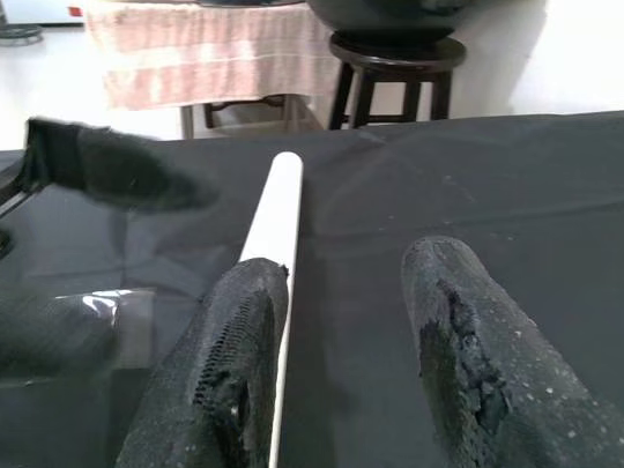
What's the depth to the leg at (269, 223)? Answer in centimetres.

32.2 cm

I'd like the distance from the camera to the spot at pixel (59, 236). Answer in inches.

13.5 in

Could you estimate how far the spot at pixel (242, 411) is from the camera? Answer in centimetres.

6.3 cm

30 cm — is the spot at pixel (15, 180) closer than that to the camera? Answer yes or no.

yes

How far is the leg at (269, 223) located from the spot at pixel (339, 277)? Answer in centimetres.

6.1 cm

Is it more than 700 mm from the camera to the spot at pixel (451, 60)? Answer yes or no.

yes

